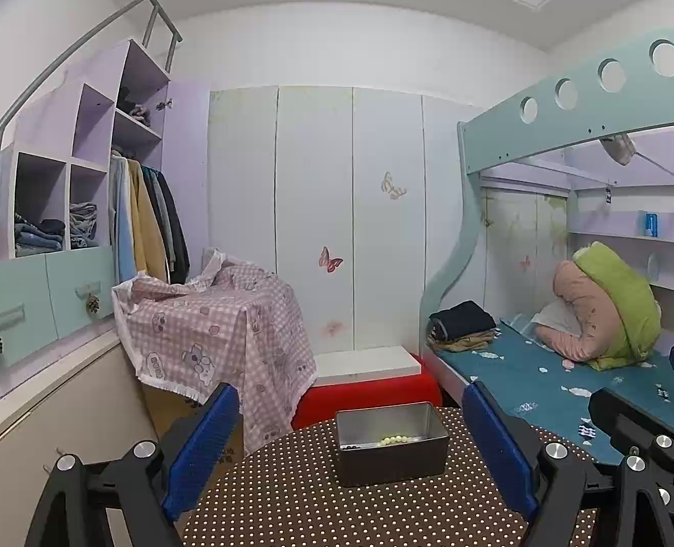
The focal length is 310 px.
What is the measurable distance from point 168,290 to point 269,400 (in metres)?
0.544

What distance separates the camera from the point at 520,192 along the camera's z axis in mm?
1717

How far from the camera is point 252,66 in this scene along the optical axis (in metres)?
1.456

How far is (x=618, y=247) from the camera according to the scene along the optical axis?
133.0cm

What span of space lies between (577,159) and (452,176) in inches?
40.85

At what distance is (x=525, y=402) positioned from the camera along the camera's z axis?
0.932 meters

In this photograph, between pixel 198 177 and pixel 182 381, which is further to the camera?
pixel 198 177

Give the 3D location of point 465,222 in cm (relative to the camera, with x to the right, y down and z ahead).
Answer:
(72.6, -30.3, 168.2)

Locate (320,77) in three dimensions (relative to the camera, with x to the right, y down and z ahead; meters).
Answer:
(-0.105, -1.103, 1.520)

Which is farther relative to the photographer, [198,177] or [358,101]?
[358,101]

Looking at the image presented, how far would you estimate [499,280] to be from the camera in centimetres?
177.2

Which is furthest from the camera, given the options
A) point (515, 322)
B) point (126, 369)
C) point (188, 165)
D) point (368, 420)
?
point (515, 322)

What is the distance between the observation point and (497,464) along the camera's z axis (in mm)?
78

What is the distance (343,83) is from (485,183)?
0.996m

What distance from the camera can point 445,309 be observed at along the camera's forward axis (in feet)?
5.373

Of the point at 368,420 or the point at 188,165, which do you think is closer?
the point at 368,420

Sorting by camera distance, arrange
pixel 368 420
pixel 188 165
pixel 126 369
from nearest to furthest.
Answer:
pixel 368 420 → pixel 126 369 → pixel 188 165

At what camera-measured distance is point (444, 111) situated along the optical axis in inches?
63.64

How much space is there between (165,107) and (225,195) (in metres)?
0.627

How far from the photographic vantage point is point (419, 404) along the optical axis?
16.89 inches

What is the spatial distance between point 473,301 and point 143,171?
186.5 cm

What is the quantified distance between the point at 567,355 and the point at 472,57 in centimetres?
191.5

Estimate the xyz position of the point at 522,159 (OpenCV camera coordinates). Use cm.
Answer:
(87.1, -56.4, 124.6)
